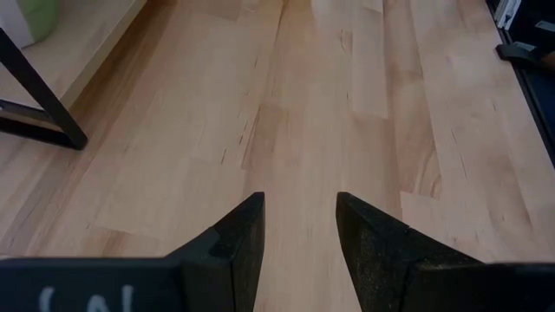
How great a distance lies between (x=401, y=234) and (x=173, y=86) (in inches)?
9.37

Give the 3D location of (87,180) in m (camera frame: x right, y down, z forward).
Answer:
(-0.138, 0.016, 0.200)

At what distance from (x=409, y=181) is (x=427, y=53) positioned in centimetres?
20.0

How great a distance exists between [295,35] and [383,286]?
30.6cm

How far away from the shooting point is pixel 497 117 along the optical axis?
330 mm

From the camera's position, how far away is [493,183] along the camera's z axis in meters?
0.28

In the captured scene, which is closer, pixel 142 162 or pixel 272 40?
pixel 142 162

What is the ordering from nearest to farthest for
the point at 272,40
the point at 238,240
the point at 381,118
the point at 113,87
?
the point at 238,240, the point at 113,87, the point at 381,118, the point at 272,40

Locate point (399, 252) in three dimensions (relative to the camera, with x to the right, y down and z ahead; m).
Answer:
(0.027, 0.021, 0.063)

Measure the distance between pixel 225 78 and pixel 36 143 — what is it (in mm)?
157

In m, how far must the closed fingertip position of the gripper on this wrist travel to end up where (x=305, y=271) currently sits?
0.11

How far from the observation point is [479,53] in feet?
1.27

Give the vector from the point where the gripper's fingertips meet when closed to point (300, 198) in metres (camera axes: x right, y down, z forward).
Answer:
(0.007, 0.013, 0.119)

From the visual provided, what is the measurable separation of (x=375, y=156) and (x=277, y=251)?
13.0cm

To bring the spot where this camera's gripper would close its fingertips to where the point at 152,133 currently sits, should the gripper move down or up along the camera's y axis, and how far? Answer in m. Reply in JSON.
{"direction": "up", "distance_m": 0.039}

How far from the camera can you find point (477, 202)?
26.6 cm

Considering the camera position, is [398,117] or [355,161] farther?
[398,117]

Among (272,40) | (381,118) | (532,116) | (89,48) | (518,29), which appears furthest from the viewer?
(518,29)

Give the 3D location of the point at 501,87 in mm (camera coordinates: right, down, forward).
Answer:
(289, -92, 361)

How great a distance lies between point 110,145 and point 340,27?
289 millimetres

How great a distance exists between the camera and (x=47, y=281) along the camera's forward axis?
0.03m

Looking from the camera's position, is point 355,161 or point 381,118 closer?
point 355,161

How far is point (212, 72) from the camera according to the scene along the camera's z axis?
271 millimetres

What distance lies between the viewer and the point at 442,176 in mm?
271

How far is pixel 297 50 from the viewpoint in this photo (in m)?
0.31

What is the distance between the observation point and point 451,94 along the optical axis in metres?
0.33

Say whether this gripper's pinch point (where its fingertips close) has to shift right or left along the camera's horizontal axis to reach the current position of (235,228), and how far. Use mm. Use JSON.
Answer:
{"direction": "left", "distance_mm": 22}
